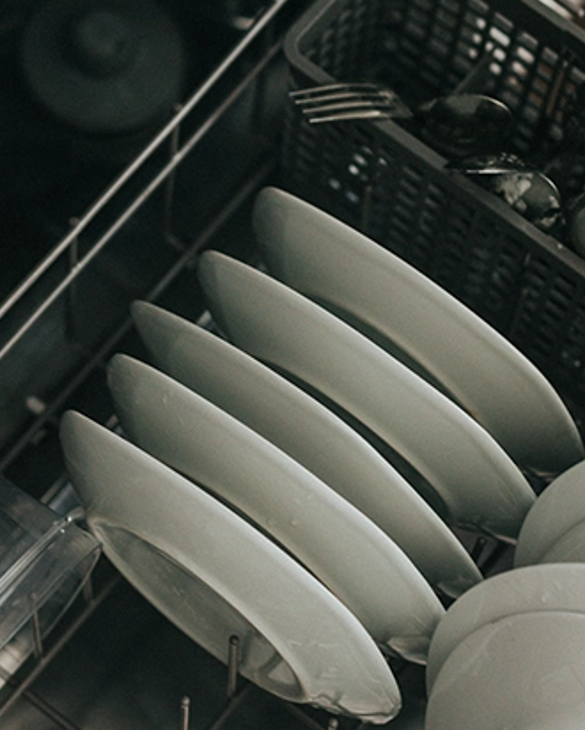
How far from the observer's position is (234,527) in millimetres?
755

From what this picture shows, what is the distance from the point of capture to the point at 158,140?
0.83 metres

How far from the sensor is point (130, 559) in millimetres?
879

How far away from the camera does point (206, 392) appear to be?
2.68 ft

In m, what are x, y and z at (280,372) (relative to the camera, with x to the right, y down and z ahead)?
(-0.01, 0.00, 0.87)

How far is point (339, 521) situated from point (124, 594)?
20cm

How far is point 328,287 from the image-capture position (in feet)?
2.76

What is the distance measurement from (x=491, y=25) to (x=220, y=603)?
1.05 feet

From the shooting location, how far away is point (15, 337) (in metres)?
0.80

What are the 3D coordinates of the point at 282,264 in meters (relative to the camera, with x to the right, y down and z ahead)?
(0.00, -0.05, 0.85)

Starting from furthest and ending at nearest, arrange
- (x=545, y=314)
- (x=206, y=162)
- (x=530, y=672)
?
(x=206, y=162) > (x=545, y=314) > (x=530, y=672)

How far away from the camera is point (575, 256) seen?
849 millimetres

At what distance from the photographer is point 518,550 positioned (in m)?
0.80

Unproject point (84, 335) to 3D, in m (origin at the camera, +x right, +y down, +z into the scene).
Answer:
(-0.11, -0.02, 1.02)

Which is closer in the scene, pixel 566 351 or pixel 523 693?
pixel 523 693

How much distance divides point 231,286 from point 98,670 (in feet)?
0.70

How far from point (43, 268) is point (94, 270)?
0.24 meters

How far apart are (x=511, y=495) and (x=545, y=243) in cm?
12

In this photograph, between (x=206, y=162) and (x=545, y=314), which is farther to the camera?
(x=206, y=162)

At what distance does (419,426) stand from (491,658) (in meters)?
0.11

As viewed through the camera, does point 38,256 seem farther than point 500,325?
Yes

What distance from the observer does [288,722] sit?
35.6 inches

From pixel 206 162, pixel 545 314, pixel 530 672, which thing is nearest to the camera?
pixel 530 672
